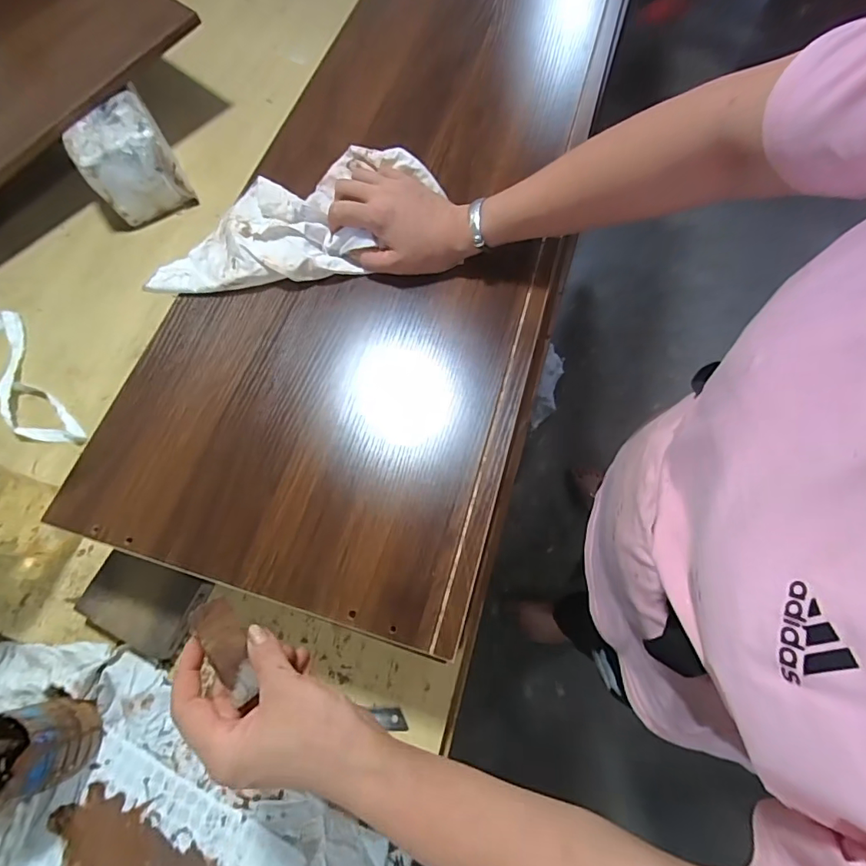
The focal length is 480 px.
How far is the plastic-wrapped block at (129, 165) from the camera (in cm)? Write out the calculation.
Edges: (93, 109), (159, 219)
Real size ~ 17.1 cm
Size in the image = sqrt((159 - 93)**2 + (219 - 109)**2) = 128 px
Depth = focal length * real size / size in the image = 480 * 17.1 / 128 = 64.1 cm
